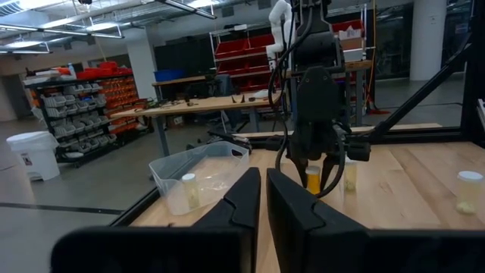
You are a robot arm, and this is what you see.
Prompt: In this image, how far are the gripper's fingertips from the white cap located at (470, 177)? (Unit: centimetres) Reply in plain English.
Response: The white cap located at (470, 177) sits 41.6 centimetres from the gripper's fingertips.

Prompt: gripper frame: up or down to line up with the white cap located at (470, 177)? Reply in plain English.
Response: In the gripper frame, pointing straight at the white cap located at (470, 177) requires the gripper to move down.

